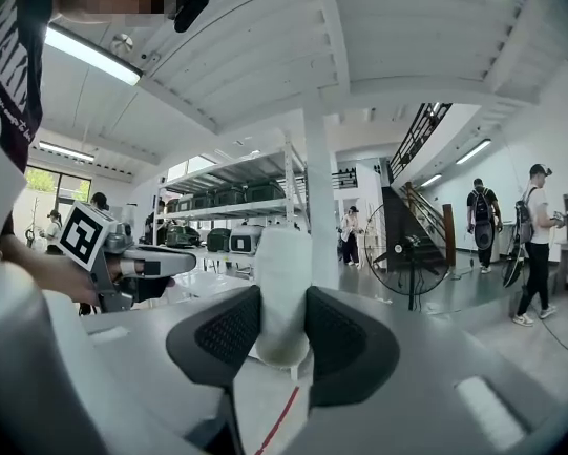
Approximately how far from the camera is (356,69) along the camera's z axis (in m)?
1.102

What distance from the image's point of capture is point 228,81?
1.286 m

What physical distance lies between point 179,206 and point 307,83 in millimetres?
2124

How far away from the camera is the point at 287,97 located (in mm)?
1589

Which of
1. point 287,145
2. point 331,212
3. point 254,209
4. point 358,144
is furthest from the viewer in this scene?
point 358,144

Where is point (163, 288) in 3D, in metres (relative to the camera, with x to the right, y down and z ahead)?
(-0.196, 0.104, 0.220)

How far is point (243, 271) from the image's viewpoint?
12.260 feet

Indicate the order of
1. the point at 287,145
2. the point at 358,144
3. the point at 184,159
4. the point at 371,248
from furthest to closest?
1. the point at 358,144
2. the point at 371,248
3. the point at 184,159
4. the point at 287,145

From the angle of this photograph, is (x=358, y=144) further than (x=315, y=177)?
Yes

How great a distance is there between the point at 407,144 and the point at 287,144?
15.410ft

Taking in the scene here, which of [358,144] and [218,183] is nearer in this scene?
[218,183]

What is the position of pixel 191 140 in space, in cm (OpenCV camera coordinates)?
(-164.6, -149.7, 232.0)

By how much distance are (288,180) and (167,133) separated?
2553 millimetres

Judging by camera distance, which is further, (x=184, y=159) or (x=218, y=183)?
(x=184, y=159)

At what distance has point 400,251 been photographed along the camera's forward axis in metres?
1.049

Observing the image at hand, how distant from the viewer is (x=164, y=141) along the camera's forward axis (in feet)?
7.392

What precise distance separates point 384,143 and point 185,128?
22.212ft

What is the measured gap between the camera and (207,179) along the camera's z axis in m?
1.633

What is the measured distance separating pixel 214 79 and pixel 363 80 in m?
1.679

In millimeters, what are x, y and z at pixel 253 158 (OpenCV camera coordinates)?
(-251, -561, 1202)

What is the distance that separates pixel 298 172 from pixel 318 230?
2.210ft

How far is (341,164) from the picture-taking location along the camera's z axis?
6815 mm

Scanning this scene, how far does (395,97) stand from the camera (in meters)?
1.154
